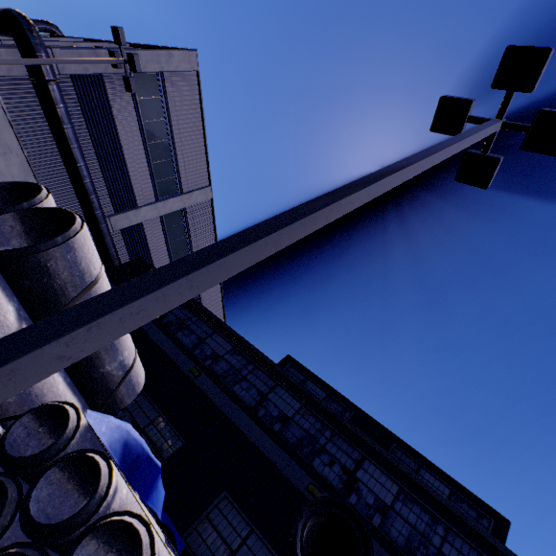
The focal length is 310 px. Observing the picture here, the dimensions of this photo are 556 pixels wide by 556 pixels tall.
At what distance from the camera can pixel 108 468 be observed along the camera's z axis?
14.0 ft

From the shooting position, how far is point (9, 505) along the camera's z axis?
3.84 metres

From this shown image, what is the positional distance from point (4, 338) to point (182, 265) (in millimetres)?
836

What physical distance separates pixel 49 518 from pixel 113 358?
14.1ft

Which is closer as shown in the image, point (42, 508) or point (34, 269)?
point (42, 508)

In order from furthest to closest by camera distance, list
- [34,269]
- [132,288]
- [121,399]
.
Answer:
[121,399]
[34,269]
[132,288]

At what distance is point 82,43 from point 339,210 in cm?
2658

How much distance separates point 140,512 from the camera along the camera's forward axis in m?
5.08

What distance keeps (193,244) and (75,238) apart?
60.3 feet

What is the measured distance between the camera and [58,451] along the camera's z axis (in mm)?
4426

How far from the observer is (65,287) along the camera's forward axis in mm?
6409

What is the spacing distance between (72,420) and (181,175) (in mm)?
19009

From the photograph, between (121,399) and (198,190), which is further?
(198,190)

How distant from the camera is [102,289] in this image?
731cm

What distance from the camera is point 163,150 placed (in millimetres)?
19545

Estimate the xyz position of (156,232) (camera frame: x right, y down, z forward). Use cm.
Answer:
(-841, -315, 2156)

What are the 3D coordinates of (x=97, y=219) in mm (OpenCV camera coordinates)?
(-9765, -3181, 16869)

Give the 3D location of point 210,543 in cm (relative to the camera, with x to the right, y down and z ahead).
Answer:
(-179, 705, 809)

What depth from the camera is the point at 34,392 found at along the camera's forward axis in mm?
5887

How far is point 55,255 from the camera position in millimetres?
6019

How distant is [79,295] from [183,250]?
17943 mm

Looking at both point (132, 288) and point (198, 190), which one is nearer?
point (132, 288)

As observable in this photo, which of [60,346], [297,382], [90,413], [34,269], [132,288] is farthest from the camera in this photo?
[297,382]
